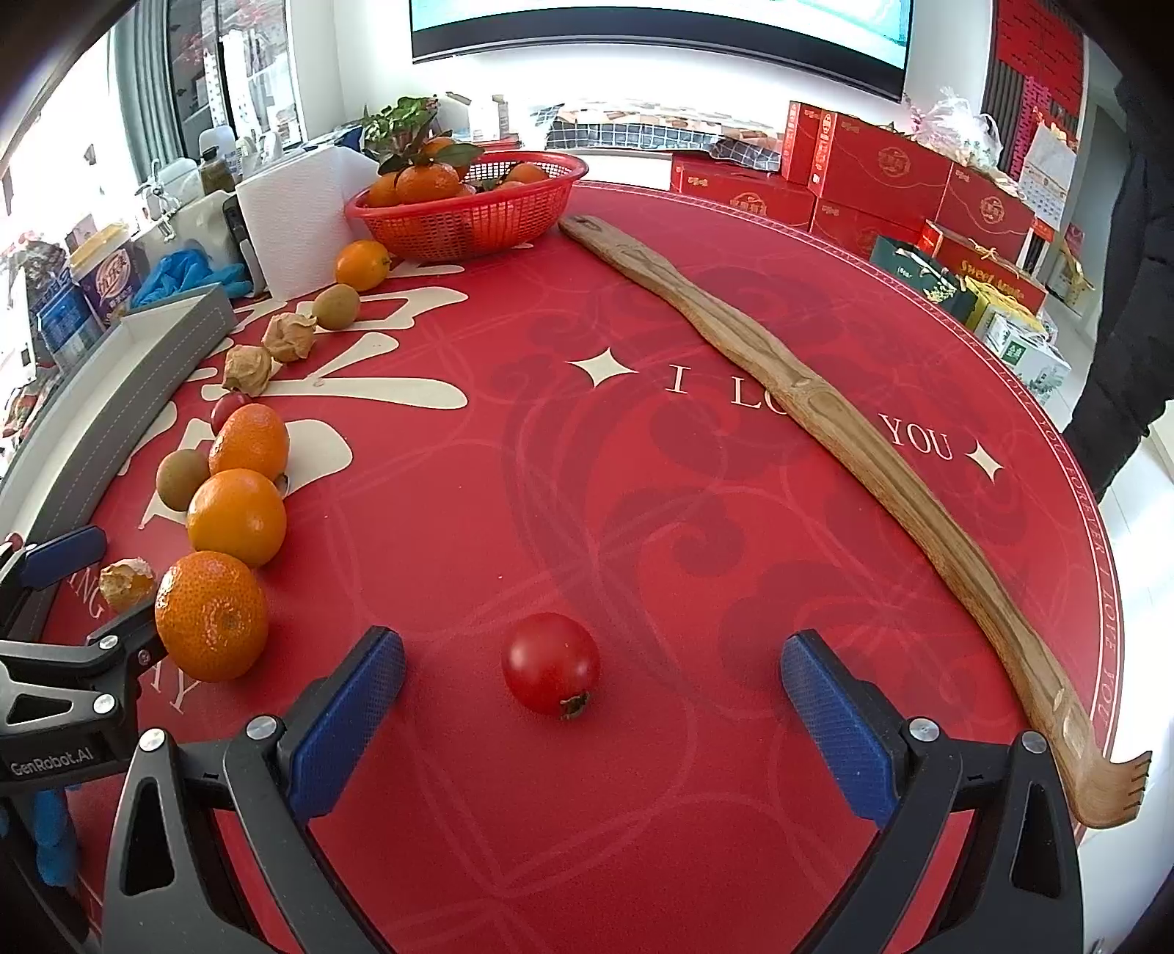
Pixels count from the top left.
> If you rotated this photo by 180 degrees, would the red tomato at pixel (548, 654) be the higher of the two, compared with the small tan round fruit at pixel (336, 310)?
yes
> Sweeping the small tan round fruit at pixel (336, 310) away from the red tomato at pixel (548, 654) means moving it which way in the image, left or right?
left
